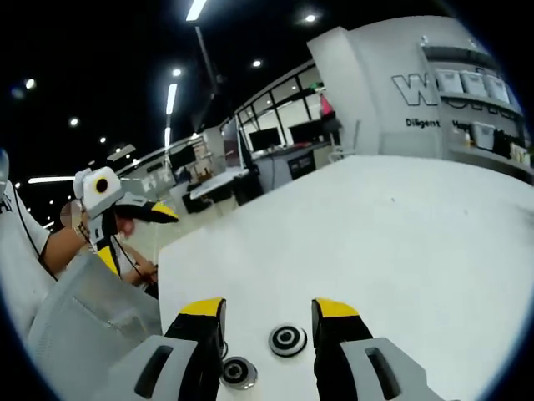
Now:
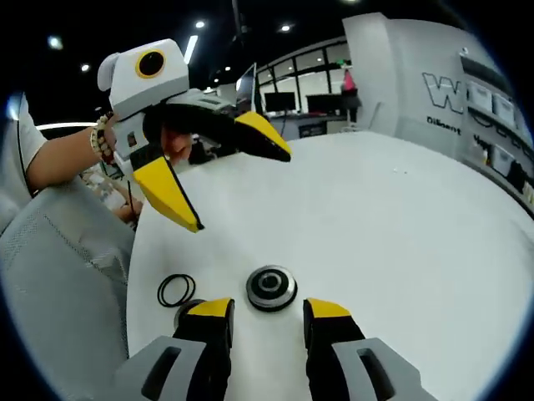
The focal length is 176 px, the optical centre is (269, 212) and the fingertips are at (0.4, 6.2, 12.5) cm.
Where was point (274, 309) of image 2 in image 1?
[291, 355]
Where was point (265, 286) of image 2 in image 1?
[283, 340]
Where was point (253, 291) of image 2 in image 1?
[273, 343]
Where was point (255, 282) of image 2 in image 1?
[275, 337]
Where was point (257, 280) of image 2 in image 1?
[276, 335]
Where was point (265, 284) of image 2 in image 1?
[283, 338]
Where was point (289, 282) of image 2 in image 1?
[300, 335]
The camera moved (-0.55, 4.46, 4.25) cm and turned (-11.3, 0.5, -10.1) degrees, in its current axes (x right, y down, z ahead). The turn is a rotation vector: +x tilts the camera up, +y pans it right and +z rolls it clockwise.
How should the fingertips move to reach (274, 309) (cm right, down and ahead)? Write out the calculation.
Match in image 1: (291, 355)
Lens distortion: too large to triangulate
Depth by eye ≈ 12.6 cm
Right of the camera ≈ 0.4 cm
Down from the camera ≈ 7.7 cm
Offset = (right, down, depth) − fingertips = (0.4, 7.7, 12.6) − (0.4, 6.2, 12.5) = (0.0, 1.5, 0.1) cm
Between the fingers? maybe
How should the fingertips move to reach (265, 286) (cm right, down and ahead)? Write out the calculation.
Match in image 1: (283, 340)
Lens distortion: too large to triangulate
Depth by eye ≈ 13.3 cm
Right of the camera ≈ -0.3 cm
Down from the camera ≈ 5.9 cm
Offset = (right, down, depth) − fingertips = (-0.3, 5.9, 13.3) − (0.4, 6.2, 12.5) = (-0.7, -0.3, 0.8) cm
Between the fingers? maybe
